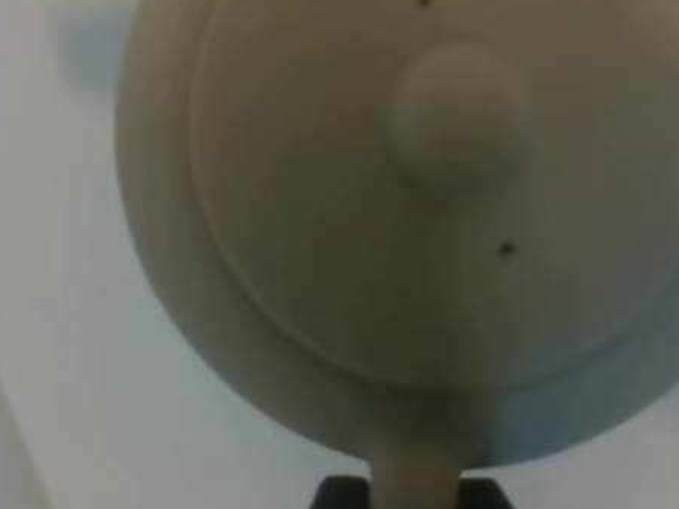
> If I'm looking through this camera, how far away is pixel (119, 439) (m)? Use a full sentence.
Pixel (119, 439) sits 0.315 m from the camera.
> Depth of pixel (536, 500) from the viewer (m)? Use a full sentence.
Pixel (536, 500) appears at a camera distance of 0.276 m.
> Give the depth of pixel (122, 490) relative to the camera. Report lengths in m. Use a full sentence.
Pixel (122, 490) is at a depth of 0.326 m.
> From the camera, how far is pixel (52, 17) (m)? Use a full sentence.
Along the camera's viewing axis, pixel (52, 17) is 0.253 m out.
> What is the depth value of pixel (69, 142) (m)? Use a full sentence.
Relative to the camera, pixel (69, 142) sits at a depth of 0.270 m.
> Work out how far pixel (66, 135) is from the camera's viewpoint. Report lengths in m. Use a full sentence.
The depth of pixel (66, 135) is 0.270 m.
